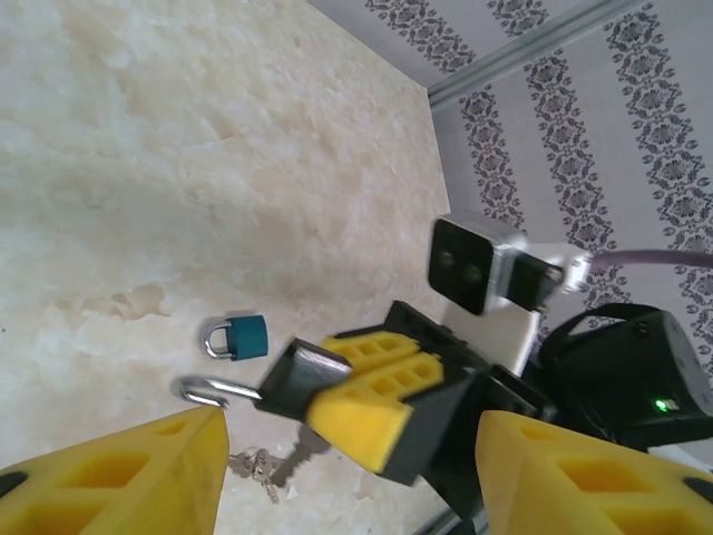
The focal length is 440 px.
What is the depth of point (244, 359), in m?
0.381
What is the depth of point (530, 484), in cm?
6.9
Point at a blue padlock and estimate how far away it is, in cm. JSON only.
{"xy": [246, 331], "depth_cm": 38.1}
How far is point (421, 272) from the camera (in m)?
0.676
